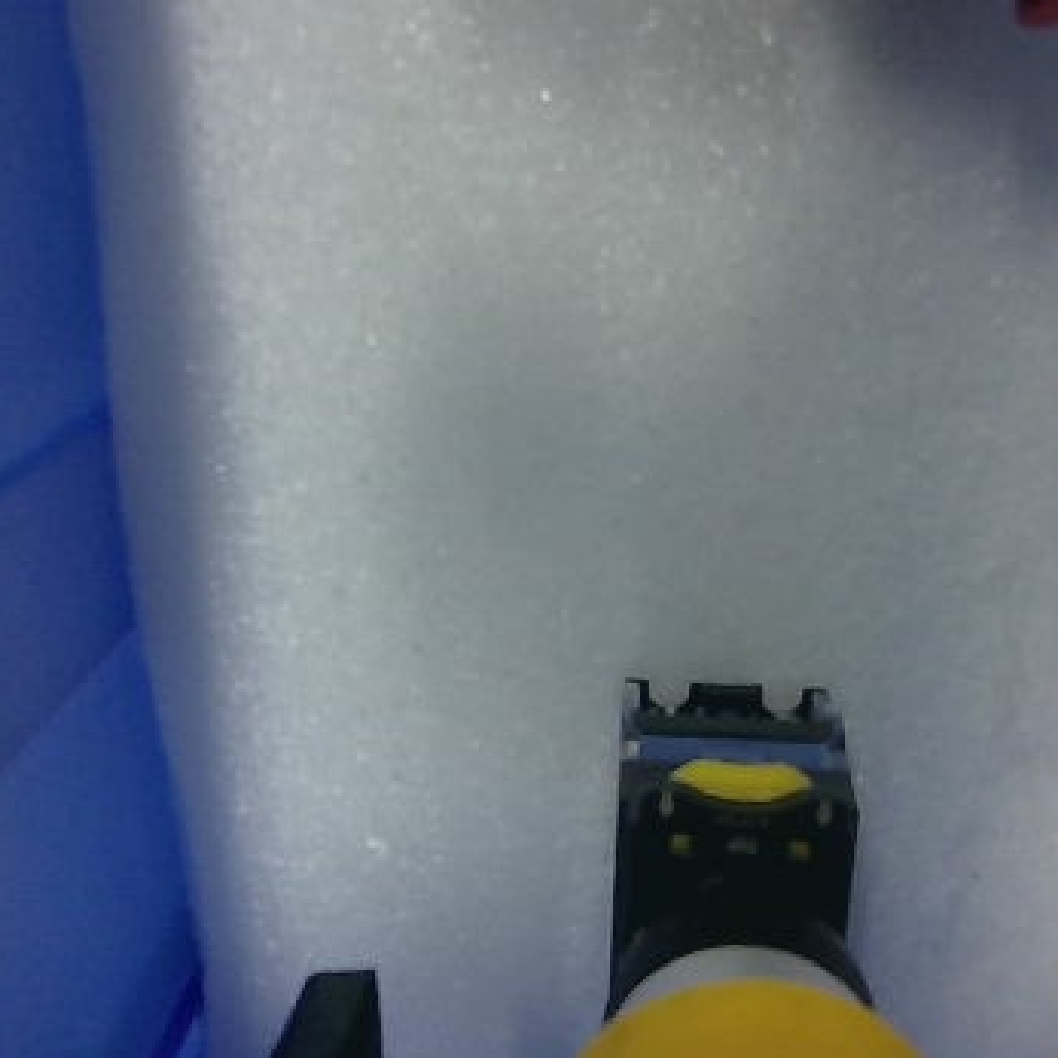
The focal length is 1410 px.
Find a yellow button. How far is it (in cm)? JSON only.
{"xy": [718, 779], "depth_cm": 16.9}
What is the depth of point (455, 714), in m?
0.204
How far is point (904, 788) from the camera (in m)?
0.208
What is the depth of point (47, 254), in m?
0.176
